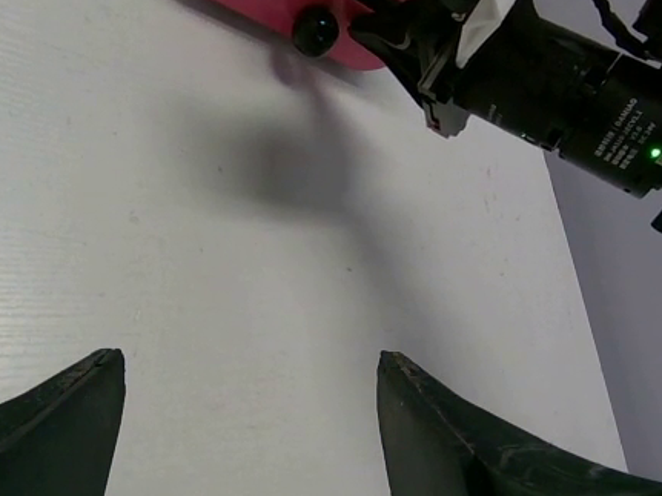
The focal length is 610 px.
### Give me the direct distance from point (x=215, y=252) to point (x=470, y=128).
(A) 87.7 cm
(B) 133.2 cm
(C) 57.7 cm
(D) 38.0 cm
D

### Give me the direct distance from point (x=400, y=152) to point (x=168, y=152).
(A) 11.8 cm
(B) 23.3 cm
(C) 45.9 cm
B

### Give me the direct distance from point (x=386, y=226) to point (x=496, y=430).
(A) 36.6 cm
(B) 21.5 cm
A

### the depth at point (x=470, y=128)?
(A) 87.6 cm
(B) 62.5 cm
B

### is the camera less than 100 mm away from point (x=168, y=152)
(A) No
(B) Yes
A

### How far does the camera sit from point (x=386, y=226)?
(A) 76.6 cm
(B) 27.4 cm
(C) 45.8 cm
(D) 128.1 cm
C

